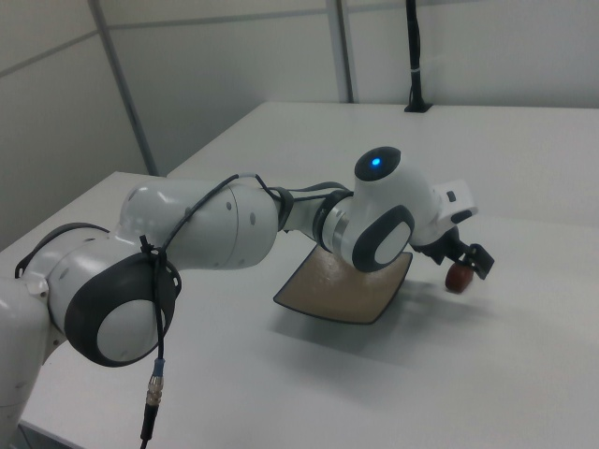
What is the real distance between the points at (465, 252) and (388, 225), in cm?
21.0
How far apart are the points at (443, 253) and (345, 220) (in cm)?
21.0
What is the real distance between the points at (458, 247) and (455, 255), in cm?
2.7
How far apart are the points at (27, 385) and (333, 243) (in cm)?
44.1
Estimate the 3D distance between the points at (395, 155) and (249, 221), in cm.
25.8
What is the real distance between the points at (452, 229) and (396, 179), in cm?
18.9
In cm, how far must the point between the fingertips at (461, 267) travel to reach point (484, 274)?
5.9
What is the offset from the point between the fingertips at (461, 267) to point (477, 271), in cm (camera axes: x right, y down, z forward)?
0.8, 0.3, -6.8
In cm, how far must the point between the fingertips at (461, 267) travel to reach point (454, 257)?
8.7
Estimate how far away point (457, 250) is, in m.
0.94
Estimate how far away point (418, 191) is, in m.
0.82
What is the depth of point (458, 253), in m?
0.95
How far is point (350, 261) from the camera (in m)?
0.82
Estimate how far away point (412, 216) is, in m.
0.83
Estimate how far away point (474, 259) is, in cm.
92.6
